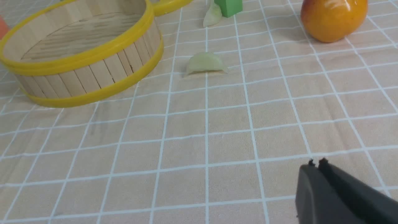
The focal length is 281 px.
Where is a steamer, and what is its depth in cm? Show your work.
Position in the image: (80, 56)
Opposite edges: (11, 72), (158, 26)
Size in pixels = √((158 - 11)² + (72 - 26)²) = 154 px
True size ≈ 20.4 cm
Depth = focal length · true size / size in pixels = 281 · 20.4 / 154 = 37.2 cm
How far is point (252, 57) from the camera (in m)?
0.398
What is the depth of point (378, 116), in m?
0.284
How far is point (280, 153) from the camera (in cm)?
27.3
